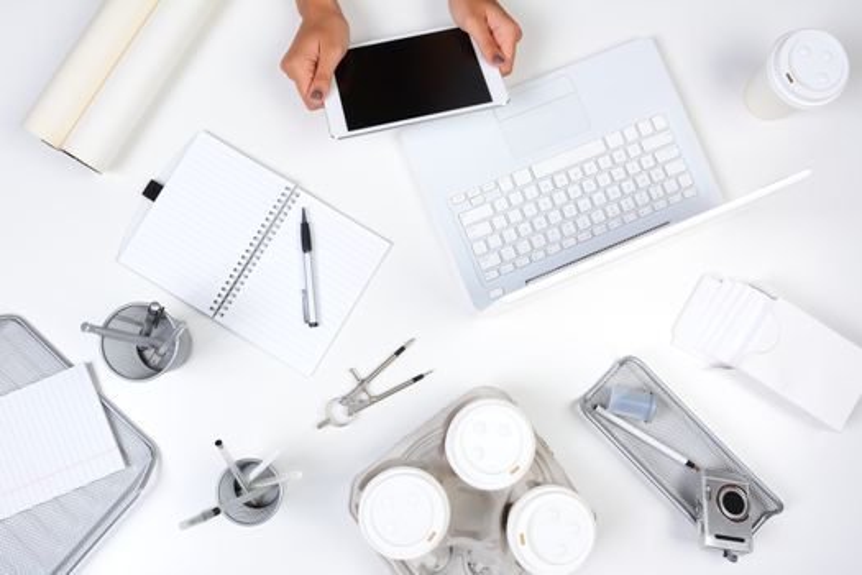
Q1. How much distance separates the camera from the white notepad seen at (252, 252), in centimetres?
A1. 135.1

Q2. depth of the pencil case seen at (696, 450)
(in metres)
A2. 1.343

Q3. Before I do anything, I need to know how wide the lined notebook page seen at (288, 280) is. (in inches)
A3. 4.7

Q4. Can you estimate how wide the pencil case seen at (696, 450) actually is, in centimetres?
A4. 9.0

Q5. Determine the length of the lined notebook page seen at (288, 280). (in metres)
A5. 0.181

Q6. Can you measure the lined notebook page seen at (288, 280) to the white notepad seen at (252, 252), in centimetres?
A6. 5.3

